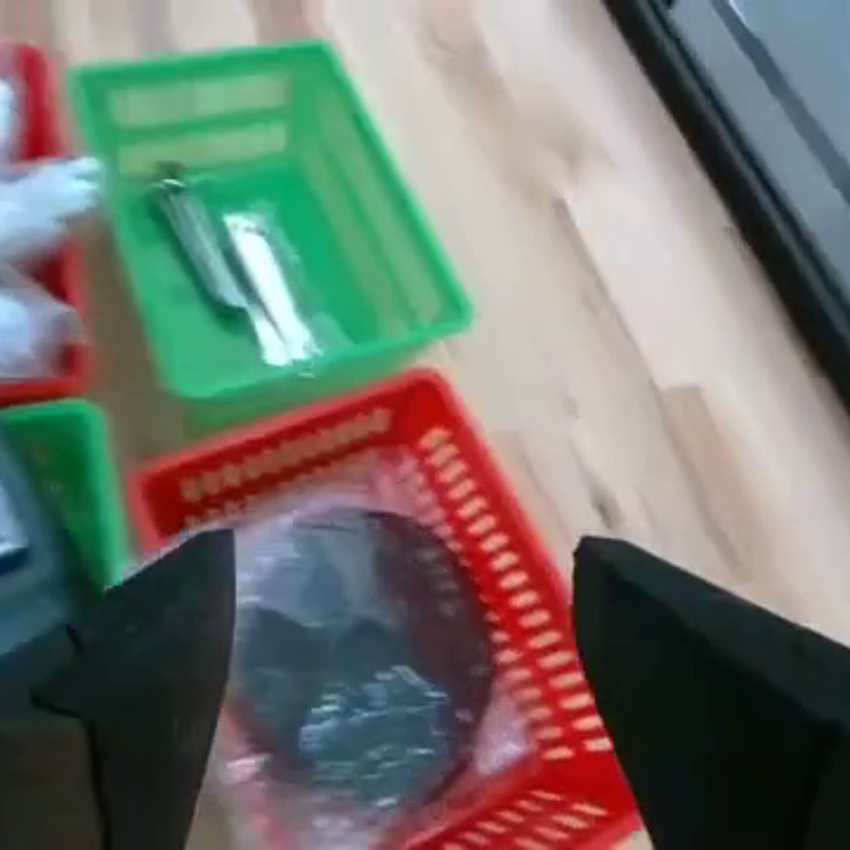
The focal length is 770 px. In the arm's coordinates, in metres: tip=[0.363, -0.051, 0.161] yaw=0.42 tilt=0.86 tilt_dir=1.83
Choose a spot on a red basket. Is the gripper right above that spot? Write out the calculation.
Red basket: pixel (558, 803)
Spot straight below the gripper: (280, 701)
Error right in the picture ≈ 0.091 m
Error up in the picture ≈ -0.026 m
Picture right, in the arm's axes = (cos(yaw), sin(yaw)) = (cos(0.42), sin(0.42)) = (0.913, 0.408)
Picture up, in the arm's axes = (-sin(yaw), cos(yaw)) = (-0.408, 0.913)
Move = error right * picture right + error up * picture up = 0.091 * (0.913, 0.408) + (-0.026) * (-0.408, 0.913) = (0.094, 0.013) m
New position = tip + move = (0.363, -0.051) + (0.094, 0.013) = (0.457, -0.038) m
Distance to move = sqrt(0.094^2 + 0.013^2) = 0.095 m
Lined up (within 0.02 m)? 0.095 >= 0.02, so no
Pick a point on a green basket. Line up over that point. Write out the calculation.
Green basket: pixel (249, 114)
Spot straight below the gripper: (280, 701)
Error right in the picture ≈ -0.022 m
Error up in the picture ≈ 0.250 m
Picture right, in the arm's axes = (cos(yaw), sin(yaw)) = (cos(0.42), sin(0.42)) = (0.913, 0.408)
Picture up, in the arm's axes = (-sin(yaw), cos(yaw)) = (-0.408, 0.913)
Move = error right * picture right + error up * picture up = -0.022 * (0.913, 0.408) + 0.250 * (-0.408, 0.913) = (-0.122, 0.219) m
New position = tip + move = (0.363, -0.051) + (-0.122, 0.219) = (0.241, 0.168) m
Distance to move = sqrt((-0.122)^2 + 0.219^2) = 0.251 m
Lined up before the move (within 0.02 m)? 0.251 >= 0.02, so no
